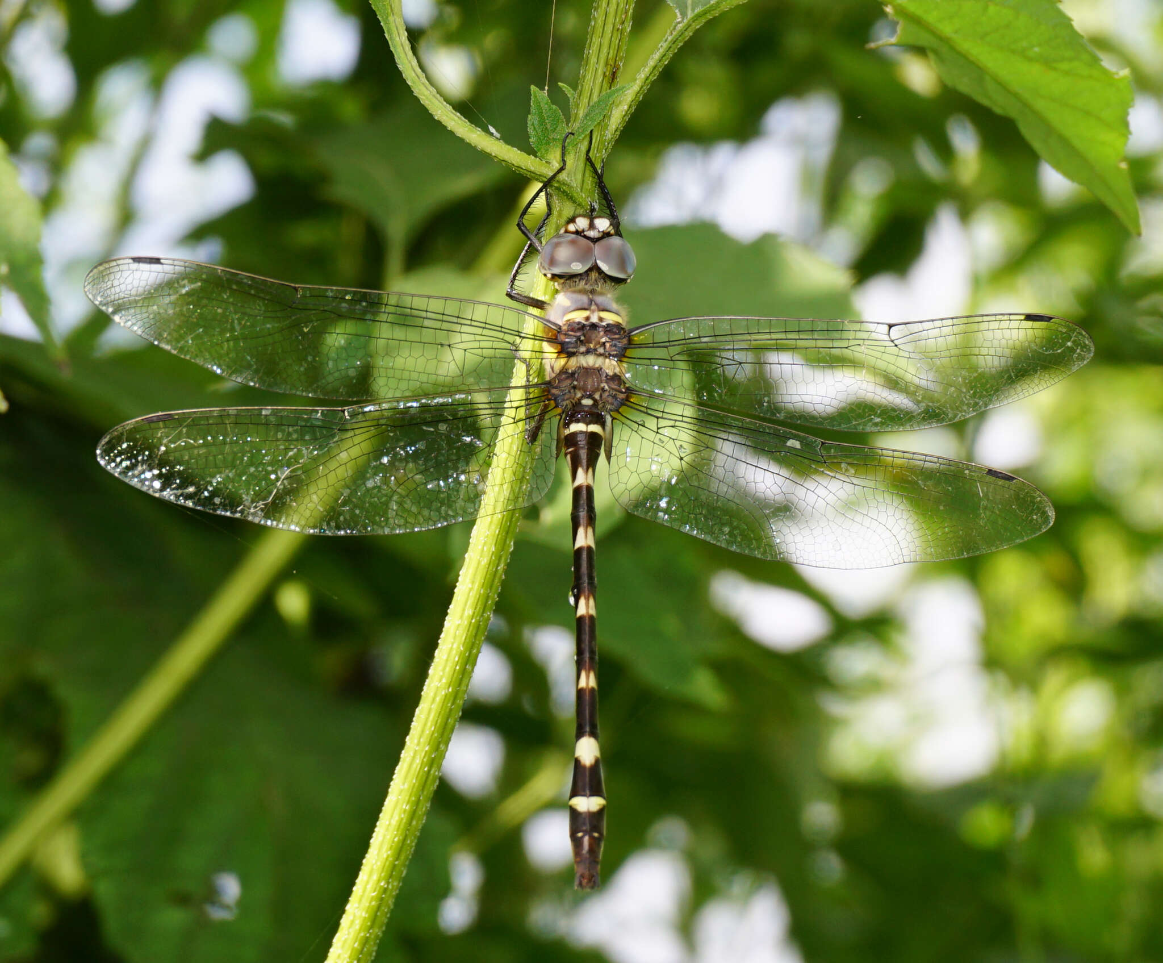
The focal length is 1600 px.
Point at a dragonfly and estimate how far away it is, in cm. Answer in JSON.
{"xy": [580, 405], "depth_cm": 16.4}
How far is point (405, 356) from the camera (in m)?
0.16
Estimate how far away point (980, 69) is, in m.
0.12
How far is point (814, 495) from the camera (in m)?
0.17
